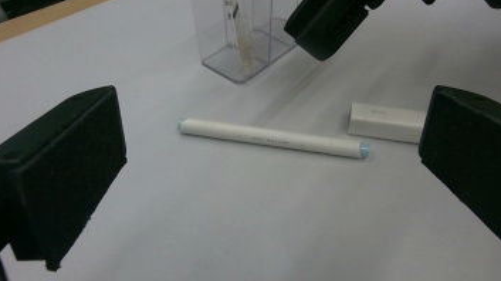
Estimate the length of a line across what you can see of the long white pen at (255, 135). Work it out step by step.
Real size ~ 14.5 cm
Endpoints: (179, 125), (369, 151)
Apparent size = sqrt((369 - 179)**2 + (151 - 125)**2) = 192 px
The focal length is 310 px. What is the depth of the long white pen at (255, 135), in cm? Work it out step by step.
Depth = focal length * real size / apparent size = 310 * 14.5 / 192 = 23.4 cm
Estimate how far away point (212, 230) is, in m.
0.19
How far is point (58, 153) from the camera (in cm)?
6.4
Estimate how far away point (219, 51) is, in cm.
28.6
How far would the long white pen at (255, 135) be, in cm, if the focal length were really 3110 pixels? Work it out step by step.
Depth = focal length * real size / apparent size = 3110 * 14.5 / 192 = 234.9 cm
